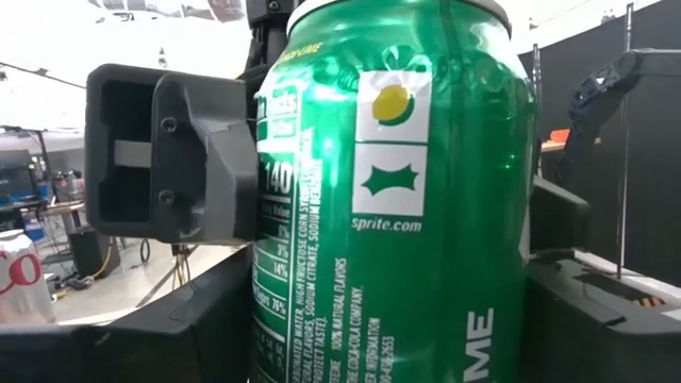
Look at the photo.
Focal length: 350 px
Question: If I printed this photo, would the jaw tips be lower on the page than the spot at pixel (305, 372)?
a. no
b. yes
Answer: a. no

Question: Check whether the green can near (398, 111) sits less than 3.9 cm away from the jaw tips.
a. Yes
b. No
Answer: b. No

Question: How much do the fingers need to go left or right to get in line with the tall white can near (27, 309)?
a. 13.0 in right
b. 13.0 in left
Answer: b. 13.0 in left

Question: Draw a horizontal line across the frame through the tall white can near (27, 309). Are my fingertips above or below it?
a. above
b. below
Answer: a. above

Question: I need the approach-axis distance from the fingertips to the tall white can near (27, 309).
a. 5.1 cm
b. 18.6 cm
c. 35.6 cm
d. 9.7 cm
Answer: b. 18.6 cm

